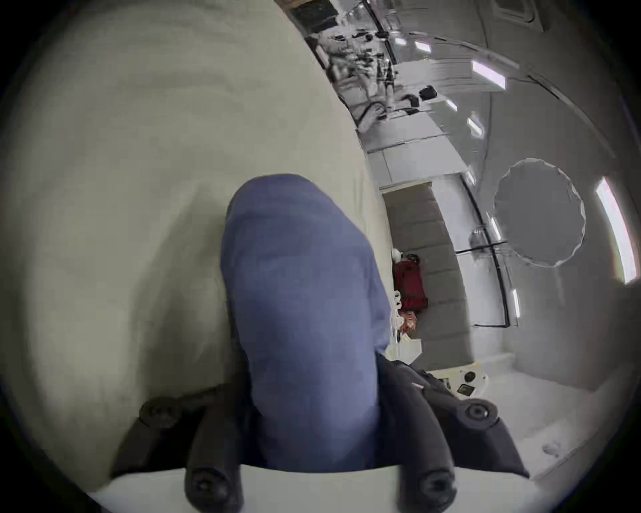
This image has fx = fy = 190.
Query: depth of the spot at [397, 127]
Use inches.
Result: around 117.3 inches
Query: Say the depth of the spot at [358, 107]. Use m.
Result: around 3.494 meters
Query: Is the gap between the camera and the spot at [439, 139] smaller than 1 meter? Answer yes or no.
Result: no
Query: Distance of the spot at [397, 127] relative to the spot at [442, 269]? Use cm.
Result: around 348.2 centimeters
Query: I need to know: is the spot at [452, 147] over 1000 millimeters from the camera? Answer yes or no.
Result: yes
